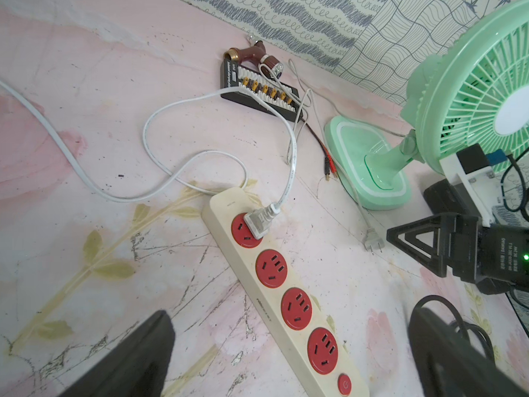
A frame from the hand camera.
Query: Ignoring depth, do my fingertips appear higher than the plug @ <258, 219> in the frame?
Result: Nope
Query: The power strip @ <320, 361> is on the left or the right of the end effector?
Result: Right
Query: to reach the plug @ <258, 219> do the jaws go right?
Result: Nope
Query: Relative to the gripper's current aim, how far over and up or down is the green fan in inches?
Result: 8.9 in right, 1.7 in up
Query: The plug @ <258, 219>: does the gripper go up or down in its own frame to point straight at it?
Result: Down
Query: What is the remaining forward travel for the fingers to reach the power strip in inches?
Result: Roughly 3.1 in
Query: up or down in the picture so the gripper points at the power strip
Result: Down
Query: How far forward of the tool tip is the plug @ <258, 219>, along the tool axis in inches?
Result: Roughly 5.8 in
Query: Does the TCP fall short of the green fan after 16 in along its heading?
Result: Nope
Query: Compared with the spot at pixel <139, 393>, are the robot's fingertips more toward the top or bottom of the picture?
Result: Top
